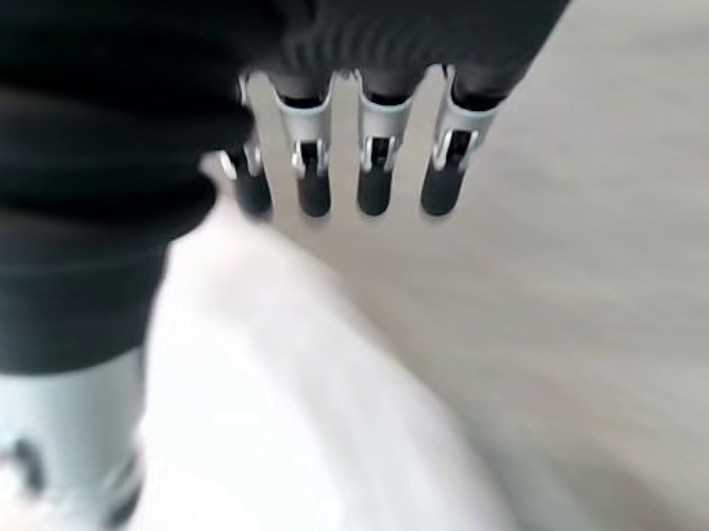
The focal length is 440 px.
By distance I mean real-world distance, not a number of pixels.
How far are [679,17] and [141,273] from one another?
0.425 metres

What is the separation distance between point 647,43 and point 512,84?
1.075ft

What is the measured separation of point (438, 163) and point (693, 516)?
23.6 centimetres

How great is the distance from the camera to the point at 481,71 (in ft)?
0.302

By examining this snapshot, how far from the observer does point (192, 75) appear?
0.182 feet

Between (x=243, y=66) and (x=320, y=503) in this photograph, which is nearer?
(x=243, y=66)

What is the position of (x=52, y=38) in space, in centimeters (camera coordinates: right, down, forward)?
(-3.1, -2.3, 4.3)

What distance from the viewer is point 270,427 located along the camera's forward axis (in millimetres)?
312

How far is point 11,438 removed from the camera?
7.7 centimetres

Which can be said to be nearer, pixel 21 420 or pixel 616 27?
pixel 21 420

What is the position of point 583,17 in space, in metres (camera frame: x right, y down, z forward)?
(0.183, -0.199, 0.373)

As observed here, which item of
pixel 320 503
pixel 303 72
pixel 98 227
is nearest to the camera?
pixel 98 227

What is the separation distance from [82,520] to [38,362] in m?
0.053

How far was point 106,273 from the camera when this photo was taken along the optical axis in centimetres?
6.0

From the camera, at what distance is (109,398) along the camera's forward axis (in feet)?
0.262

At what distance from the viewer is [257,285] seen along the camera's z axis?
0.365 metres

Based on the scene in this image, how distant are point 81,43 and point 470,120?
0.373ft

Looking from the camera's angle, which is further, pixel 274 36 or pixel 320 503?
pixel 320 503

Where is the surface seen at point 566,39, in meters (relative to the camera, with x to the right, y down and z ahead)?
(0.171, -0.183, 0.375)

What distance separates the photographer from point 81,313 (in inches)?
2.42

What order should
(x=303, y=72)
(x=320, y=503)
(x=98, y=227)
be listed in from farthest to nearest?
(x=320, y=503), (x=303, y=72), (x=98, y=227)

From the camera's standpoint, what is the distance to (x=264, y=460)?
0.304 meters
